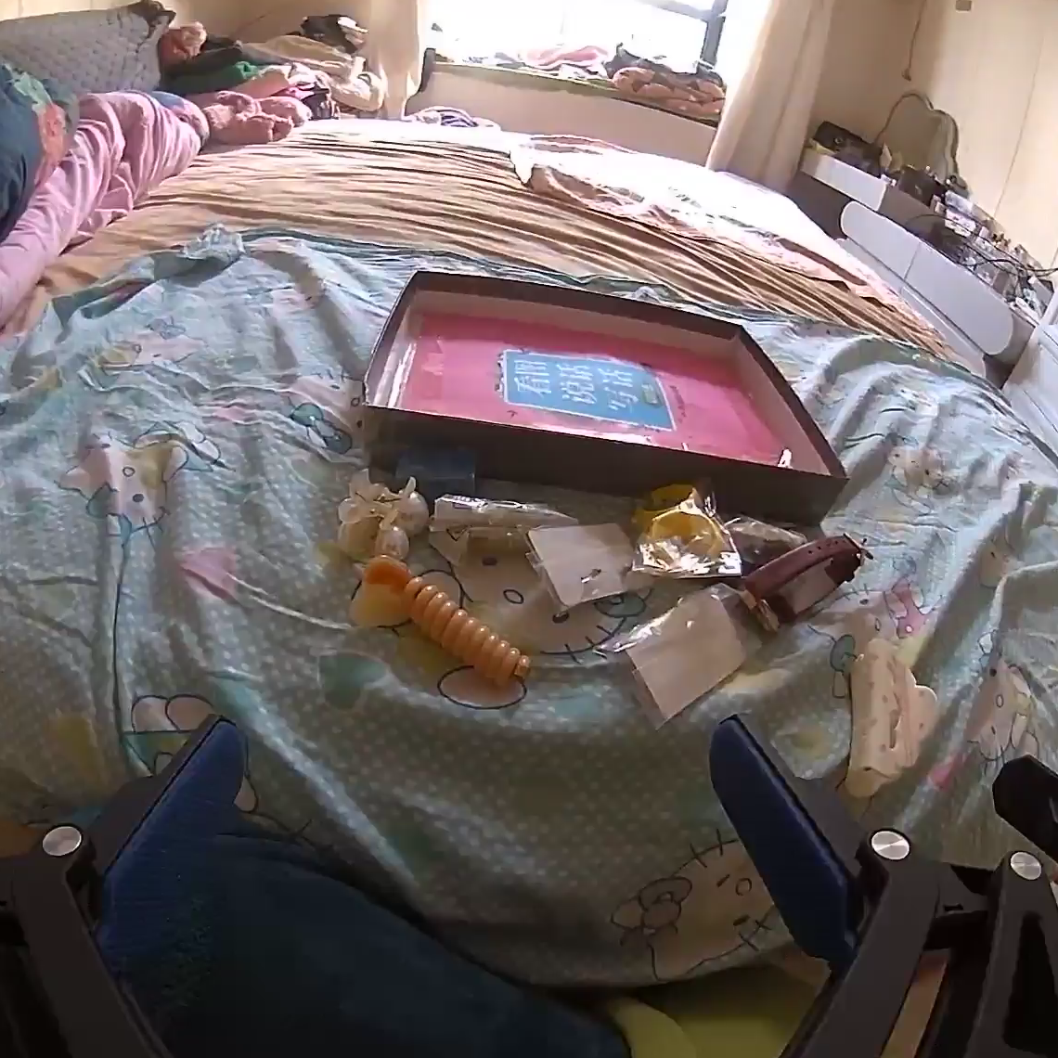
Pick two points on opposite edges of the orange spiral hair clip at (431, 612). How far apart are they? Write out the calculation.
Actual size ~ 8.0 cm
Endpoints: (367, 563), (519, 678)
Size in pixels = sqrt((519 - 367)**2 + (678 - 563)**2) = 191 px
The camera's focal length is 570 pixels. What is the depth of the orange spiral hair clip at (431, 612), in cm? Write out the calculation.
Depth = focal length * actual size / size in pixels = 570 * 8.0 / 191 = 23.9 cm
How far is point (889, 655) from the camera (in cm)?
22.8
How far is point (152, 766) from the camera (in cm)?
21.0
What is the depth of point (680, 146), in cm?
214.8
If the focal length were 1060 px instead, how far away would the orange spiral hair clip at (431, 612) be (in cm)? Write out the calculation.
Depth = focal length * actual size / size in pixels = 1060 * 8.0 / 191 = 44.4 cm
